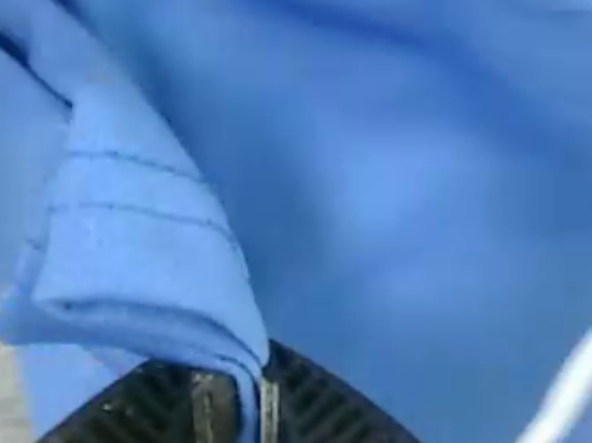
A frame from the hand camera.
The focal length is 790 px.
Pixel (329, 357) or pixel (301, 412), farther from camera? pixel (329, 357)
Guess how far pixel (476, 403) is from the lens. (in cm) Number only. 16.8
how far away is pixel (385, 426) from the camera in this shot
(in cm) Number only. 10.8
What depth does the camera see pixel (176, 387) at in cm? Number only. 11.7
How much distance separates the camera from pixel (346, 433) in cm? Number only. 10.6
